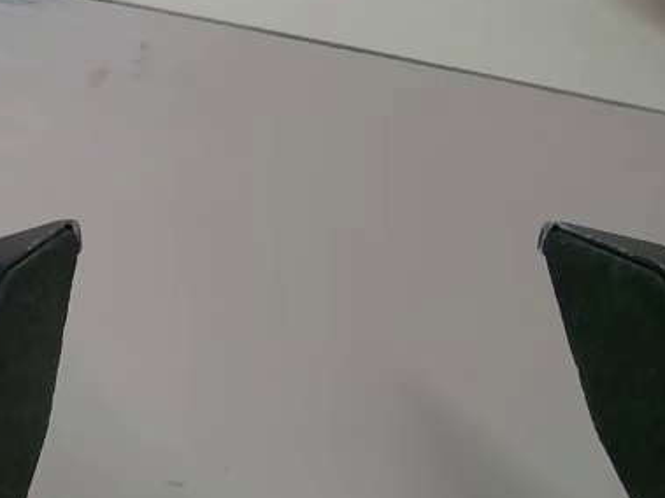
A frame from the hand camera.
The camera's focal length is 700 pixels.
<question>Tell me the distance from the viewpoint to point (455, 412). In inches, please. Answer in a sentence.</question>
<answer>Relative to the camera, point (455, 412) sits at a depth of 6.0in.</answer>
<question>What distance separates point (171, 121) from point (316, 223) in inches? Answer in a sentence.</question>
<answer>From point (171, 121) to point (316, 223) it is 2.8in.</answer>
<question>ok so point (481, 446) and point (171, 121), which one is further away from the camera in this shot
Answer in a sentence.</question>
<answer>Looking at point (481, 446) and point (171, 121), the one further back is point (171, 121).</answer>
